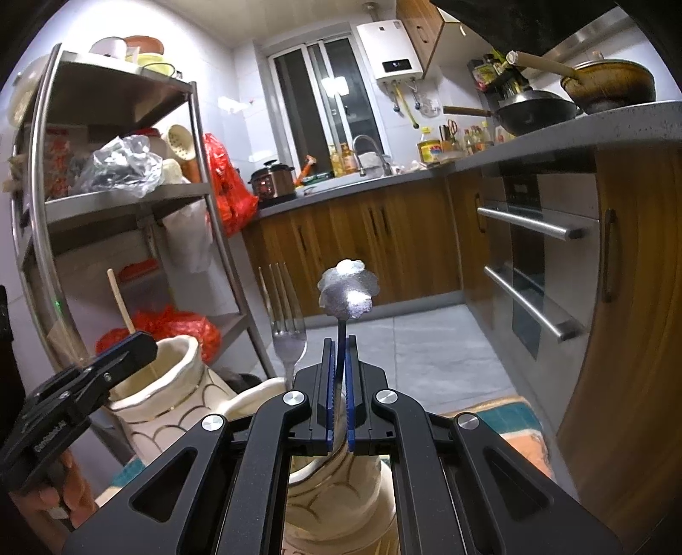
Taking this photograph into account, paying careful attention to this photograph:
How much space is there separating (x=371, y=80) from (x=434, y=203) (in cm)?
124.5

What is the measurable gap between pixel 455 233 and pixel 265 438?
143.0cm

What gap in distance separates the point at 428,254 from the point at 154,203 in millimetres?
1273

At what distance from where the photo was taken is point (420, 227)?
4.357 feet

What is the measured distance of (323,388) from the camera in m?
0.09

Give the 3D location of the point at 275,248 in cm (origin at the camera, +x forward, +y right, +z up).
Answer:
(148.8, -38.6, 19.3)

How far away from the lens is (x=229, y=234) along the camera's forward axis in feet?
4.09

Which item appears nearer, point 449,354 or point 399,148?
point 449,354

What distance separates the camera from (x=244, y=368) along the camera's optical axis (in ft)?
4.14

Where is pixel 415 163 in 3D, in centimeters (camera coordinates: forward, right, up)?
(124.8, 39.2, 62.5)

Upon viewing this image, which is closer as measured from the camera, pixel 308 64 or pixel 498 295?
pixel 498 295

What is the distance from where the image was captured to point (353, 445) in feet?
0.22

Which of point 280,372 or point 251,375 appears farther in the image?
point 280,372

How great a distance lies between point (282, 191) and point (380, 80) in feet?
3.54

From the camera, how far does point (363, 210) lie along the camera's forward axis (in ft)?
4.42

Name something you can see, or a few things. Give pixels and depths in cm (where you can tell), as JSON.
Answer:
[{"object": "wooden stick", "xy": [122, 305]}, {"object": "fork", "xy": [290, 337]}, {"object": "steel shelf rack", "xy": [205, 192], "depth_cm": 66.4}]

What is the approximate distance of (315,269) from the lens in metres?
1.49

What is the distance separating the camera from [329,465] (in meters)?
0.09
